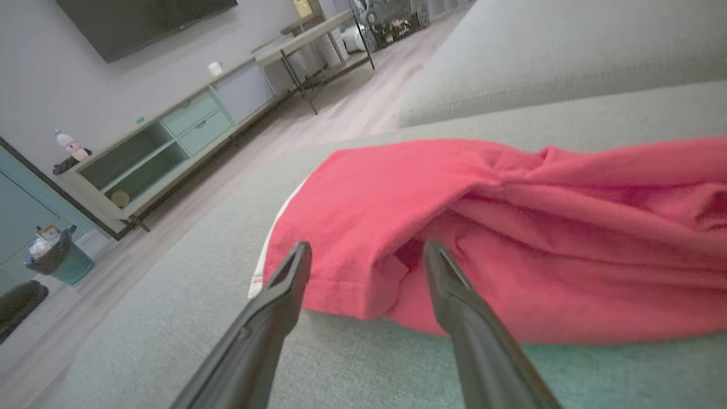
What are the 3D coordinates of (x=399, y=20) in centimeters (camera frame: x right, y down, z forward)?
(35.6, -206.5, 274.8)

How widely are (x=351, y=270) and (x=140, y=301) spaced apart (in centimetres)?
34.1

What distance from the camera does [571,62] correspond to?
0.37 metres

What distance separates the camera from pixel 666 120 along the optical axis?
186 mm

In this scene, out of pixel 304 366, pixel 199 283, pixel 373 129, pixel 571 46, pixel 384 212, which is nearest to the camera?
pixel 384 212

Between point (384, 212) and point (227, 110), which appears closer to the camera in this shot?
point (384, 212)

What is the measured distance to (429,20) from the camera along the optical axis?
108.63 inches

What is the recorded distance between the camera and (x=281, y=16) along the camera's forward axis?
2716 mm

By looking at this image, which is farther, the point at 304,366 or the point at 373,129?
the point at 373,129

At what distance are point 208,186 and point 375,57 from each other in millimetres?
1979

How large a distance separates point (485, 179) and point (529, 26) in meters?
0.52

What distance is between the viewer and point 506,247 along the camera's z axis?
0.14m

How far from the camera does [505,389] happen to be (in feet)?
0.19

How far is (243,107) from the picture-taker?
2.20 meters

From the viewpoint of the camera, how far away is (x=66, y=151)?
62.46 inches

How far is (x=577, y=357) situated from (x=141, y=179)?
7.543 feet

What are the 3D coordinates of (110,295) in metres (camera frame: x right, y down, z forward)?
(-1.199, 0.321, 1.288)

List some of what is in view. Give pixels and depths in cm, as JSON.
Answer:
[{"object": "hem", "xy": [363, 284], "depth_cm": 13.7}, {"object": "low cabinet", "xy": [170, 147], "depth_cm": 187.1}]
